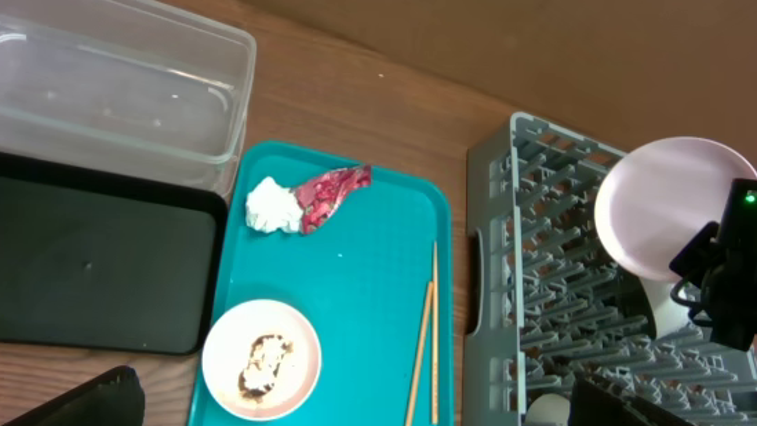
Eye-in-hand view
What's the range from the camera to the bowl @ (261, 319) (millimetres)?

488 millimetres.

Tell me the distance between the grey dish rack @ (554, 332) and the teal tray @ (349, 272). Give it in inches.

11.1 inches.

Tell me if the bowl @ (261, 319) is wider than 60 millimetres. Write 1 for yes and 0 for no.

1

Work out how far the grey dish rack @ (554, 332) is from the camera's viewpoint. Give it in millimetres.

587 millimetres.

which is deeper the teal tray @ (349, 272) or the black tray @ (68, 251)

The teal tray.

